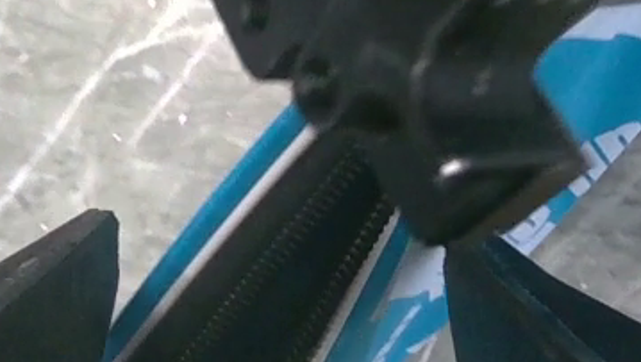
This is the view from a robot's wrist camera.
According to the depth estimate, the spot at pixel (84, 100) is 32cm from the camera.
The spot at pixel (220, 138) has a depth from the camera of 31cm.
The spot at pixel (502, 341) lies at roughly 10cm from the camera.
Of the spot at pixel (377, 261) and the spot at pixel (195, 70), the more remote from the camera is the spot at pixel (195, 70).
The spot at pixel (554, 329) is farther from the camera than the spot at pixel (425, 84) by 4cm.
